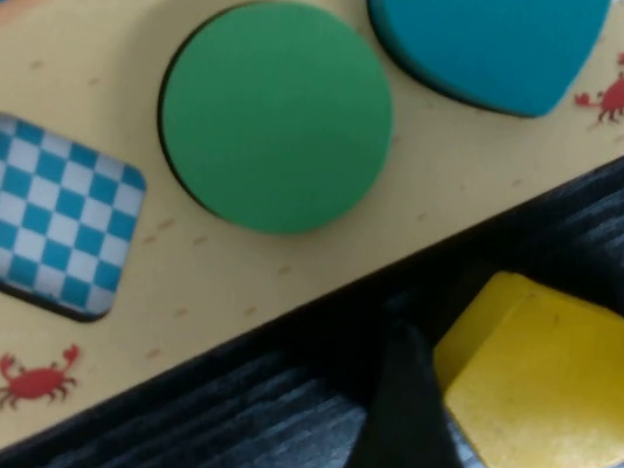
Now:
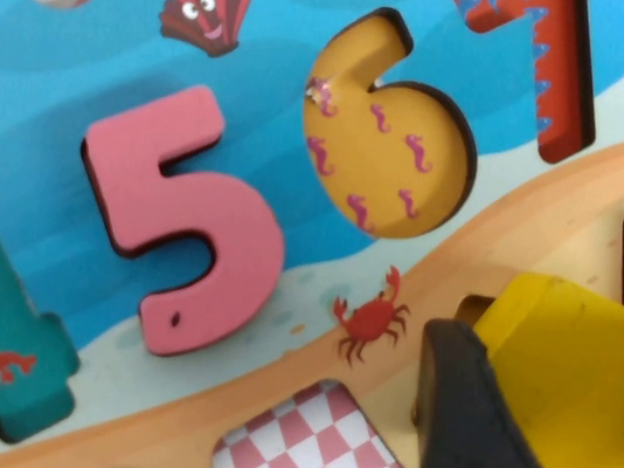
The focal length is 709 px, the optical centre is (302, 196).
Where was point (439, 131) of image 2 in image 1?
out of view
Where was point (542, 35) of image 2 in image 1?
out of view
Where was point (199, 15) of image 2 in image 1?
out of view
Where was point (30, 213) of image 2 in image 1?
out of view
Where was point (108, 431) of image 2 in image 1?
out of view
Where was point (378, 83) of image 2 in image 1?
out of view
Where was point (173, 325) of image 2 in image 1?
out of view
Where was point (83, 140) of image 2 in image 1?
out of view
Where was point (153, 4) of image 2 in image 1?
out of view
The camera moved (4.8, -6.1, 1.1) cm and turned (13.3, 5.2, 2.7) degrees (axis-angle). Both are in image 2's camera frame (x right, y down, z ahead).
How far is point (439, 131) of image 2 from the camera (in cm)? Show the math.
Same point in image 1: out of view, so can't triangulate
Depth ≈ 12.8 cm
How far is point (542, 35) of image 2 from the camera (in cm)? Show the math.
Same point in image 1: out of view, so can't triangulate
Depth ≈ 13.5 cm
